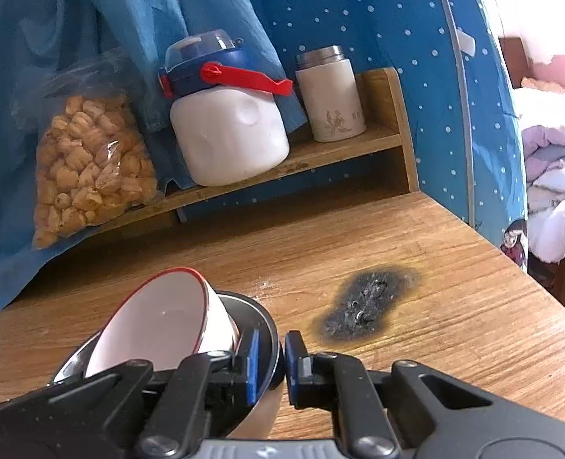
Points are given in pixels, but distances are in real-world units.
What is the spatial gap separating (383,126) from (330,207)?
11.7 cm

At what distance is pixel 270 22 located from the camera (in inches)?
16.62

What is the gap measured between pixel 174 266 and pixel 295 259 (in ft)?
0.47

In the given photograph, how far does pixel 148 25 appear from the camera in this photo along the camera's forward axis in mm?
331

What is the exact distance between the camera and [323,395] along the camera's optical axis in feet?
0.30

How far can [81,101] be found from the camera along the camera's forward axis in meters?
0.36

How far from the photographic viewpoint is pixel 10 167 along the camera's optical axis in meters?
0.42

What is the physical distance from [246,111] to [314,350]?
23.1cm

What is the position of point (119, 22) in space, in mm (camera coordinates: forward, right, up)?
(324, -173, 227)

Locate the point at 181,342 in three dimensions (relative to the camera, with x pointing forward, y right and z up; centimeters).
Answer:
(15.3, -4.5, -5.0)

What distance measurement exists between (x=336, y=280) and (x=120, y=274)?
27.2 centimetres

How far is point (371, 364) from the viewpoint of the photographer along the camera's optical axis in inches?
7.37

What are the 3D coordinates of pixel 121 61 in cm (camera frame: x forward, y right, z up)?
(39.4, -19.8, 21.4)

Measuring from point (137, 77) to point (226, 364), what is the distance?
410 mm

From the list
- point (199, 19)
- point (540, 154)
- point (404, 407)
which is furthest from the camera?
point (540, 154)

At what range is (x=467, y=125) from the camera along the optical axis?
0.43 m

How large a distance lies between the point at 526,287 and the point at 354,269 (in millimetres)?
135

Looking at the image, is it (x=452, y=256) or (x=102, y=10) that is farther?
(x=102, y=10)

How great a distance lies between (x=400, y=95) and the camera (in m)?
0.36

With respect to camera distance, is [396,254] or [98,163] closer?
[396,254]

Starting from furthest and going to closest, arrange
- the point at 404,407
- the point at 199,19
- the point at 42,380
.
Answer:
the point at 199,19, the point at 42,380, the point at 404,407

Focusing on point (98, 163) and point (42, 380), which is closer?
point (42, 380)

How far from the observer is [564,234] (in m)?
0.84
